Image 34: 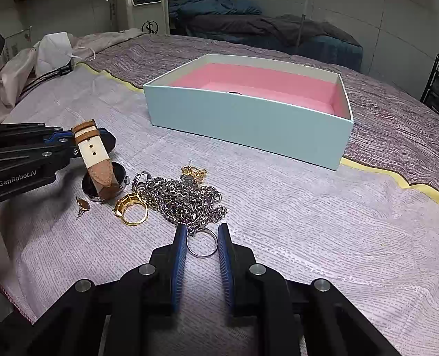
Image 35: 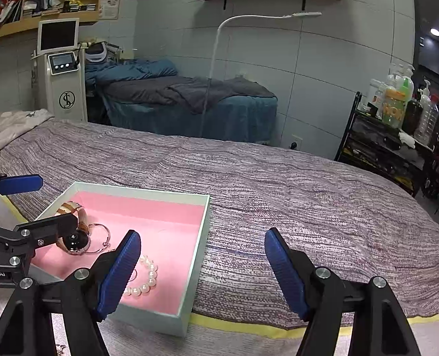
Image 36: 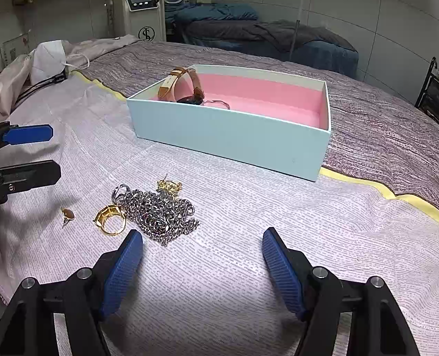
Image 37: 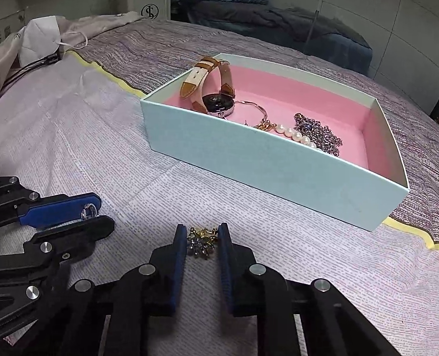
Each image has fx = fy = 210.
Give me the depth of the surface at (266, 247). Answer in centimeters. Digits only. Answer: 12.2
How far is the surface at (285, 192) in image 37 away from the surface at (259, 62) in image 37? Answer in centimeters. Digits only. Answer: 16.4
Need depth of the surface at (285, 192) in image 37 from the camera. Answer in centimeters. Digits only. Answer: 14.2
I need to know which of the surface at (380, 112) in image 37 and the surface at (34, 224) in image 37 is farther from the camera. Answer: surface at (380, 112) in image 37
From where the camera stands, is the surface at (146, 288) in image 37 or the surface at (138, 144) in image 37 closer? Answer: surface at (146, 288) in image 37
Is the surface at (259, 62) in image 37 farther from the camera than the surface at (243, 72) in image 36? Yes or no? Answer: No.
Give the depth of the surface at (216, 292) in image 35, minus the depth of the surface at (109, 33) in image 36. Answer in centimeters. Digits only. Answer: -107.8
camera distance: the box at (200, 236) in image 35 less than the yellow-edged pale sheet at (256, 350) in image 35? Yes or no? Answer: No.
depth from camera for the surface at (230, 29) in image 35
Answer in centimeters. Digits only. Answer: 136.5
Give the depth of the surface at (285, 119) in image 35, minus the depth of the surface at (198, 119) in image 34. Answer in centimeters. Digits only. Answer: 116.9
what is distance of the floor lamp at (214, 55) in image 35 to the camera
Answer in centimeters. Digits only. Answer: 77.9
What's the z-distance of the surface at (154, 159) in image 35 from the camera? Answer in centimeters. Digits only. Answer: 42.4
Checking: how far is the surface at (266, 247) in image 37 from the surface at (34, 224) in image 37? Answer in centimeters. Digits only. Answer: 14.8
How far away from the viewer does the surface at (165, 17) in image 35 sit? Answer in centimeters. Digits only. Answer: 177.4
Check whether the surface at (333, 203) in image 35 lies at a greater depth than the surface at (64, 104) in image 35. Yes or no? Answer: No.
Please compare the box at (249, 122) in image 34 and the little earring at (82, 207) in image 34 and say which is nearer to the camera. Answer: little earring
